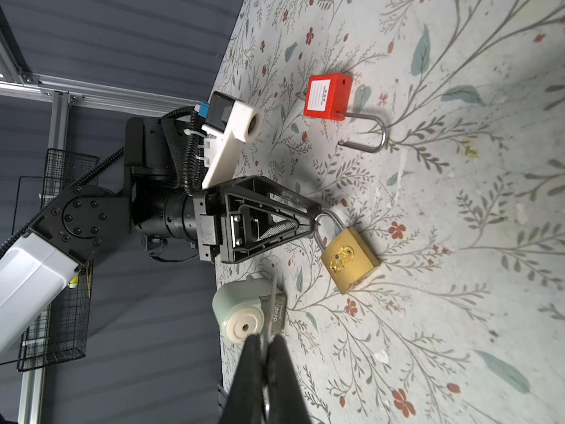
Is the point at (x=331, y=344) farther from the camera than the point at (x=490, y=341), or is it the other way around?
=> the point at (x=331, y=344)
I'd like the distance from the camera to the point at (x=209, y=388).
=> 66.7 cm
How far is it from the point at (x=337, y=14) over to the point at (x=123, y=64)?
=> 61.2 cm
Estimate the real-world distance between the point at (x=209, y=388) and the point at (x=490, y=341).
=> 68.1 cm
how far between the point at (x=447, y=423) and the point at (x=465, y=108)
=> 19.2 cm
